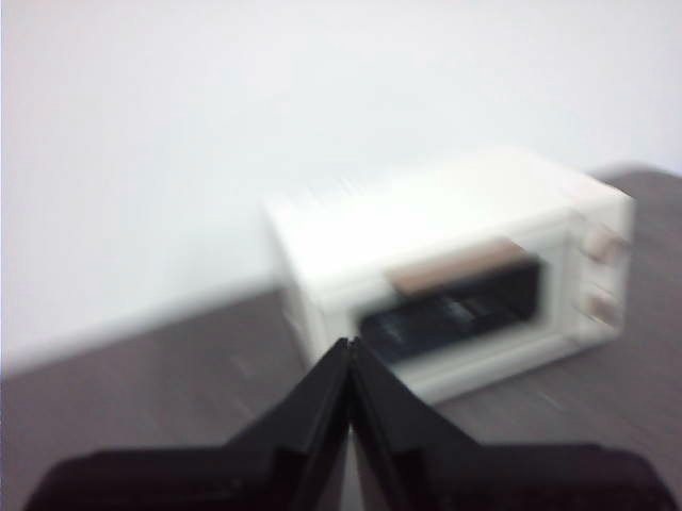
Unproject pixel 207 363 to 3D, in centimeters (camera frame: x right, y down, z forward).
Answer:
(-19.3, 14.6, 66.0)

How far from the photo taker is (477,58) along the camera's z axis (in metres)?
0.77

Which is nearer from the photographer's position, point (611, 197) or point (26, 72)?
point (611, 197)

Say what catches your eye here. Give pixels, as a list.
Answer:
- oven [459,266]

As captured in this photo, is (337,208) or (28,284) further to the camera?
(28,284)

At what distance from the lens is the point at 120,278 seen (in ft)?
2.40

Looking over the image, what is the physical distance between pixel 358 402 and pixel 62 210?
69.9 cm

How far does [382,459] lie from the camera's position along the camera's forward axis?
0.08 metres

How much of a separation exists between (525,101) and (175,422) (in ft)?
2.40

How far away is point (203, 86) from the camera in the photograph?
0.66 metres

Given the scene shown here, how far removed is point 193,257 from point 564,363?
21.35 inches

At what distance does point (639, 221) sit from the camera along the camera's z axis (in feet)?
2.78

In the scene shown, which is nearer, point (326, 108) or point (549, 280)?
point (549, 280)

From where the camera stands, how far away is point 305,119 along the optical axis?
0.72m

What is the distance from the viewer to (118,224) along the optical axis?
2.309 feet

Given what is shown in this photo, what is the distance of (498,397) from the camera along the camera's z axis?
1.758ft

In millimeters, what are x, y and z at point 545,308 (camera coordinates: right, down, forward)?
(219, 58, 541)

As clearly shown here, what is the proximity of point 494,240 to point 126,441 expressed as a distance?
45.2 cm
